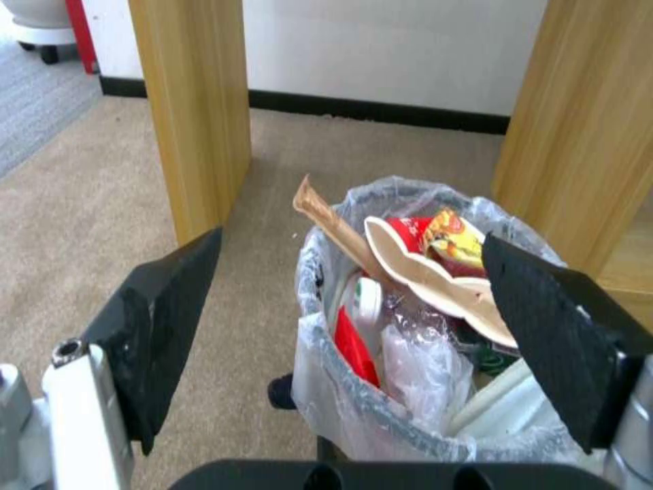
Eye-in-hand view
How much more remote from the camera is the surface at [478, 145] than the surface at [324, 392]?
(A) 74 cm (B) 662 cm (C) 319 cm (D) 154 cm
(A) 74 cm
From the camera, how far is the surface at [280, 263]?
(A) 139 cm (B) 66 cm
(B) 66 cm
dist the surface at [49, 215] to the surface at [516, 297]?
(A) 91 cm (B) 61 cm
(A) 91 cm
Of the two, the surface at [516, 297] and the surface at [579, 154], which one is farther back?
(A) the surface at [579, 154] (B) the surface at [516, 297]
(A) the surface at [579, 154]
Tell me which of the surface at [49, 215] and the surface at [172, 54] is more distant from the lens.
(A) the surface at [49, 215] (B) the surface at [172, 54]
(A) the surface at [49, 215]
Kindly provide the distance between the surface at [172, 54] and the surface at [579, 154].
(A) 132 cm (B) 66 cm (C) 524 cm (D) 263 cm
(B) 66 cm
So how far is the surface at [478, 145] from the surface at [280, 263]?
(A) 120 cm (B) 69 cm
(B) 69 cm
